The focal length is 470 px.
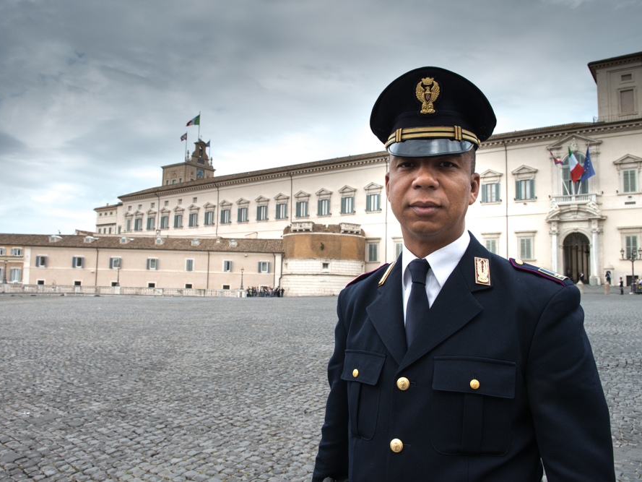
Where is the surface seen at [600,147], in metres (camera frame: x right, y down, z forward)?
(17.81, -5.94, 30.10)

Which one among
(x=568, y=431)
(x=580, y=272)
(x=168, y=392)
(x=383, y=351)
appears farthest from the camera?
(x=580, y=272)

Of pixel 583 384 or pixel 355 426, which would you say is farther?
pixel 355 426

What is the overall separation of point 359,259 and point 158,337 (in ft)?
96.1

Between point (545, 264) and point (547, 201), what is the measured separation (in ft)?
14.0

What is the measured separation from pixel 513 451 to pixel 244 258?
38.4 meters

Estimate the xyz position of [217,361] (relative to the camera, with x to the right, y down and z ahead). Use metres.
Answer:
(-1.51, 1.76, 6.90)

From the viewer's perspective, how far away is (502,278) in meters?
1.48

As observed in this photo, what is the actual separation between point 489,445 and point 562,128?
34639 millimetres

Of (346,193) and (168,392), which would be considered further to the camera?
(346,193)

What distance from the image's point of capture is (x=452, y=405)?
4.40ft

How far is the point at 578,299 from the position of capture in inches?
51.5

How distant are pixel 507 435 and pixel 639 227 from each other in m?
32.7

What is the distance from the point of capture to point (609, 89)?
31220 millimetres

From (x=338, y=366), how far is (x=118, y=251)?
41.0 meters

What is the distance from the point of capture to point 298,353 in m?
7.63

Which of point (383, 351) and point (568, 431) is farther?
point (383, 351)

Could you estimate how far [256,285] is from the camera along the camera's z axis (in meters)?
38.8

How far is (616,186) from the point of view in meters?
29.4

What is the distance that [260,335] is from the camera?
32.2ft

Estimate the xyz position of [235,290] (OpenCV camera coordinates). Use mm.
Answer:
(-6698, 3826, 36817)

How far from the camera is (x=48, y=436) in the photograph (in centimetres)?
386

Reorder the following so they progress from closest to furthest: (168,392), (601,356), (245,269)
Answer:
1. (168,392)
2. (601,356)
3. (245,269)
